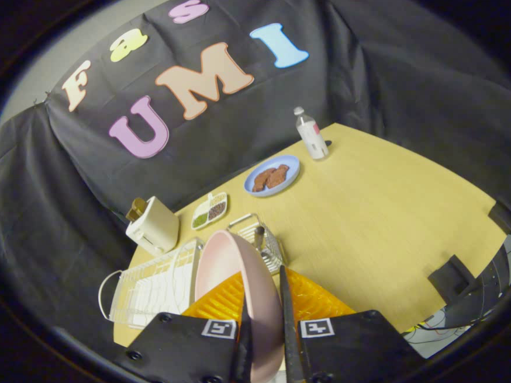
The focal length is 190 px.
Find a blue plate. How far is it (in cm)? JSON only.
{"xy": [287, 160], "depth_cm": 64.4}
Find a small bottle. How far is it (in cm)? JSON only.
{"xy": [306, 125], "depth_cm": 50.5}
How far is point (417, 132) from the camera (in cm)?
67.2
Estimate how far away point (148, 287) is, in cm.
44.4
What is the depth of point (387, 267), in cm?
23.6
